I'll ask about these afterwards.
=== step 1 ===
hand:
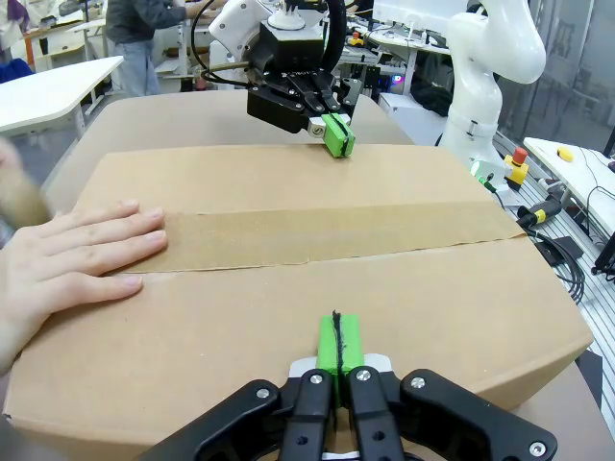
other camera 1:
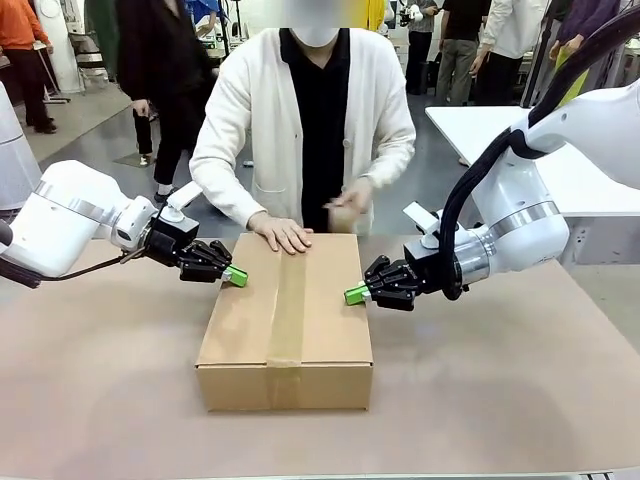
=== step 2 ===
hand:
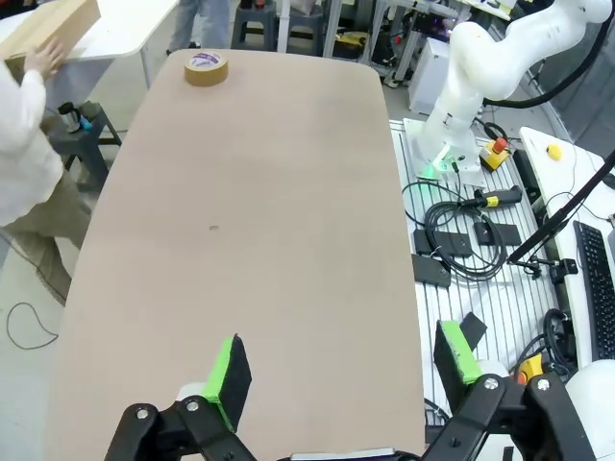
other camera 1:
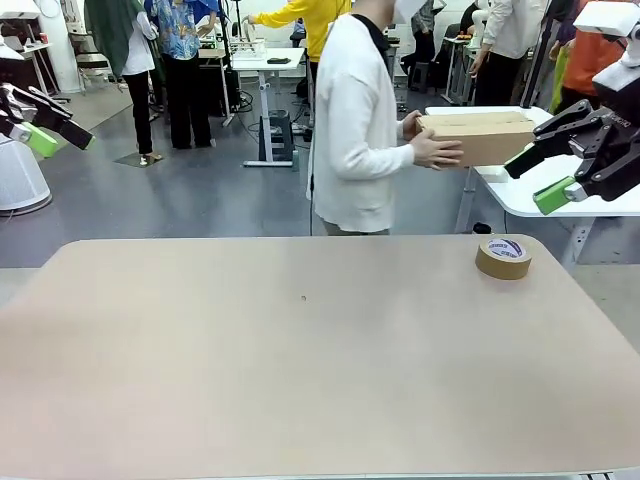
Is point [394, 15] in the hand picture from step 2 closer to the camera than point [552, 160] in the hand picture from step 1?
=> No
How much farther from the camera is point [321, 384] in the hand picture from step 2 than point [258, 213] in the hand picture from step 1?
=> 25.0 centimeters
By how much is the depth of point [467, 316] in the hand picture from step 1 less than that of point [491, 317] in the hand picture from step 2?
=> 56.3 centimeters
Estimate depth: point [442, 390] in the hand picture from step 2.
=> 63.4 centimeters
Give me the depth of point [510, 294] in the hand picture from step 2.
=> 76.6 centimeters
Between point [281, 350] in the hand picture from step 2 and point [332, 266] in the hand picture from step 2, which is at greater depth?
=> Point [332, 266] in the hand picture from step 2
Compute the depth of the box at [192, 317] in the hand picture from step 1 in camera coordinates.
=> 15.4 centimeters
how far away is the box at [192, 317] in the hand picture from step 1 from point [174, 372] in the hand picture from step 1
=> 2.9 centimeters
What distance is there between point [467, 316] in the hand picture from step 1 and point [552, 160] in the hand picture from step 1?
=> 96.4 centimeters
